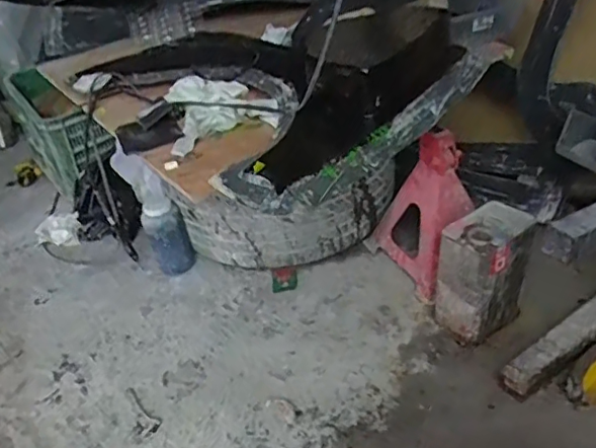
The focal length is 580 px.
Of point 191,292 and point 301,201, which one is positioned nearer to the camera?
point 301,201

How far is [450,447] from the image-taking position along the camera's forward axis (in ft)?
3.146

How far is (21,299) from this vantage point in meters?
1.443

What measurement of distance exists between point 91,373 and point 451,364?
73.2cm

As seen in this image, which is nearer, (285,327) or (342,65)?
(342,65)

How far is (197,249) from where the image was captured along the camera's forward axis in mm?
1453

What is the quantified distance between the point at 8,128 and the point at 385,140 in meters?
2.031

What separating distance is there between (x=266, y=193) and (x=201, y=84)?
1.830ft

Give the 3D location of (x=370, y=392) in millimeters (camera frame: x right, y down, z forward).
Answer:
(135, 312, 1065)

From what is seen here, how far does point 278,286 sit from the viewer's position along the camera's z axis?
134.6 centimetres

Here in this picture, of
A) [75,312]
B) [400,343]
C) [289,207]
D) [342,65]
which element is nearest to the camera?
[289,207]

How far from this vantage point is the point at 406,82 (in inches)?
45.11

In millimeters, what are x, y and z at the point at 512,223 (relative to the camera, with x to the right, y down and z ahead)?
(394, -1, 1057)

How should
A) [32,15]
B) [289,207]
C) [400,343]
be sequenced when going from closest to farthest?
[289,207] < [400,343] < [32,15]

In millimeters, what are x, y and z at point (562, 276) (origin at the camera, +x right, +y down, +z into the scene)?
(526, 104, 1146)

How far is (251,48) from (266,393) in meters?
0.812

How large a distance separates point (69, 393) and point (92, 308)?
267mm

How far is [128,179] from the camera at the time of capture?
157.6 cm

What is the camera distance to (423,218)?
127.9cm

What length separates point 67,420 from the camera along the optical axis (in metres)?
1.108

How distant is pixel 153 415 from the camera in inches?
42.71

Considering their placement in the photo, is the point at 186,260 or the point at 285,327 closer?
the point at 285,327

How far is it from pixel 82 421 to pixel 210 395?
24.9 cm
